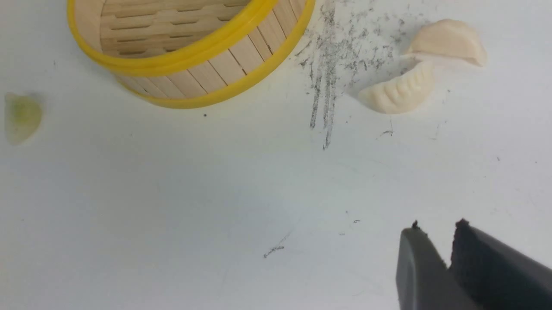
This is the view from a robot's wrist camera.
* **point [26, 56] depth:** 19.0 inches
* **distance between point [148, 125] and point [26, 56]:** 9.3 inches
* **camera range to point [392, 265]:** 10.1 inches
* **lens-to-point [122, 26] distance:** 15.0 inches
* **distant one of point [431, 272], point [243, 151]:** Point [243, 151]
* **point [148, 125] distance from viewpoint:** 14.7 inches
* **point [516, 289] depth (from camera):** 3.2 inches
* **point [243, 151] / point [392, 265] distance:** 5.8 inches
